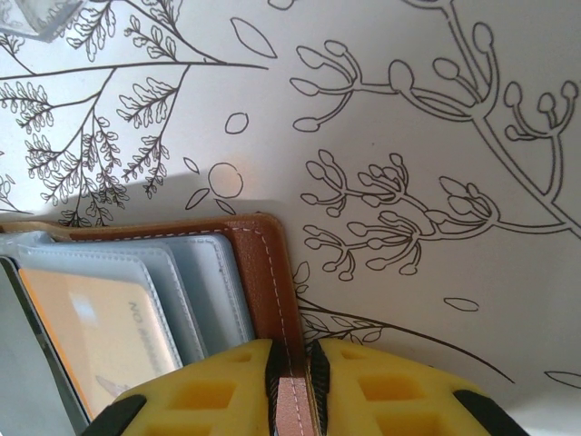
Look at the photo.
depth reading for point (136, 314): 9.0 centimetres
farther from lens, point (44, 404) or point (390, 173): Point (44, 404)
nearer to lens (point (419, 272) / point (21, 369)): Point (419, 272)
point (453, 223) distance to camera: 7.0 centimetres
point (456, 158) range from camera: 6.5 centimetres
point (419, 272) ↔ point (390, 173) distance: 2.2 centimetres
